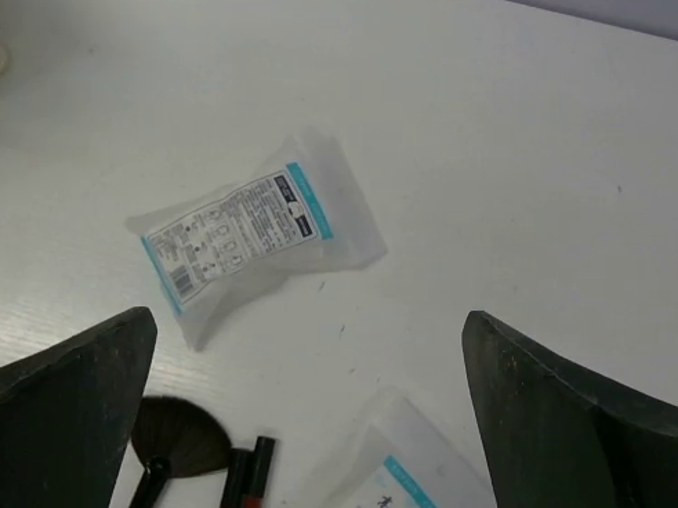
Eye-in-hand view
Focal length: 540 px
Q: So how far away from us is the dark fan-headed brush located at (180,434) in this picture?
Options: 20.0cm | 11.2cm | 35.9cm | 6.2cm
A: 35.9cm
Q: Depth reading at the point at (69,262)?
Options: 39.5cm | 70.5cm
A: 39.5cm
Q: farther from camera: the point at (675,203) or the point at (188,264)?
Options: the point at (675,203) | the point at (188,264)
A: the point at (675,203)
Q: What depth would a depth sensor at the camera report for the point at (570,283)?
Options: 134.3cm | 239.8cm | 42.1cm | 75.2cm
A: 42.1cm
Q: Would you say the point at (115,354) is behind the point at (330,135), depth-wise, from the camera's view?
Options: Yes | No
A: No
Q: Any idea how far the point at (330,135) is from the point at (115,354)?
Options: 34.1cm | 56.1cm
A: 34.1cm
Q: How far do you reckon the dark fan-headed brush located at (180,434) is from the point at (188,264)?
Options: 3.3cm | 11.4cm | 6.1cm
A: 11.4cm
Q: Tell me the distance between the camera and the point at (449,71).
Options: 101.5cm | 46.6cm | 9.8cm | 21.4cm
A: 46.6cm
